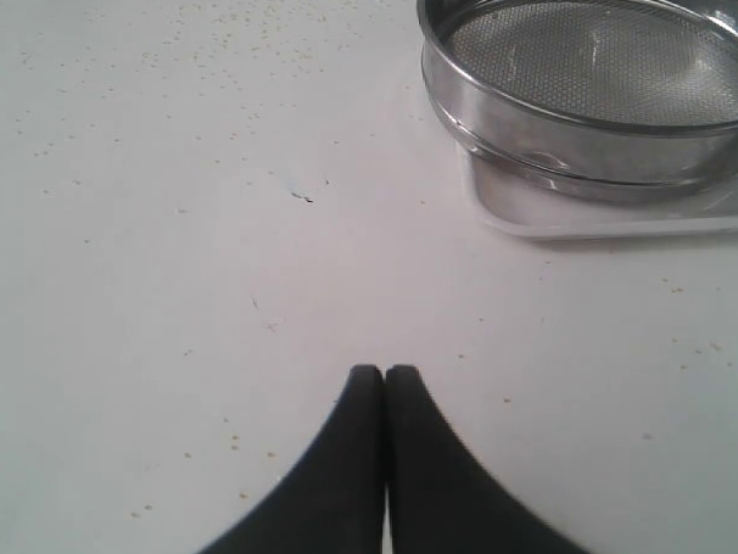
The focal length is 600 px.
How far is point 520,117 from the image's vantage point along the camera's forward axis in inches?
10.50

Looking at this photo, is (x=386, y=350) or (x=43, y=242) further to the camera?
(x=43, y=242)

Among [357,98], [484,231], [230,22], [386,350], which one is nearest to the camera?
[386,350]

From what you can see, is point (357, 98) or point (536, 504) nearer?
point (536, 504)

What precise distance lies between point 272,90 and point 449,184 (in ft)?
0.452

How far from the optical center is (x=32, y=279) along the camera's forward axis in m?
0.291

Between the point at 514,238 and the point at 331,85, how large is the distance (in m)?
0.163

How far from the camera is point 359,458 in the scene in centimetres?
8.4

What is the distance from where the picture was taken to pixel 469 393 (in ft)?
0.790

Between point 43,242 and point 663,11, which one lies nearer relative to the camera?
point 43,242

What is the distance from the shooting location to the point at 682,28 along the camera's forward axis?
36.6 centimetres

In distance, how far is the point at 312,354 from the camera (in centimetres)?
25.6

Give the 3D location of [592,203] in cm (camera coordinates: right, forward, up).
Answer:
(11.2, 30.1, 3.7)

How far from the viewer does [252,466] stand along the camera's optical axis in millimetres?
226

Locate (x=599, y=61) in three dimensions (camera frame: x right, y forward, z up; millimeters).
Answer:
(137, 352, 128)

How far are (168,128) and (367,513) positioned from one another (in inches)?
13.04

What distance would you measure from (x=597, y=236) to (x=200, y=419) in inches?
7.68

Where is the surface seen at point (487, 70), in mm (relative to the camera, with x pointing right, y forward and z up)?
(70, 351, 123)

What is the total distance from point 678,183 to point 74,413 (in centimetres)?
28.1

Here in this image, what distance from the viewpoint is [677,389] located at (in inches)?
9.37

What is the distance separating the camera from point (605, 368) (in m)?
0.246

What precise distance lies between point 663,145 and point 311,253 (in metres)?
0.164

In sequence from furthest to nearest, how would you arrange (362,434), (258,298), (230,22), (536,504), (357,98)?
(230,22) → (357,98) → (258,298) → (536,504) → (362,434)
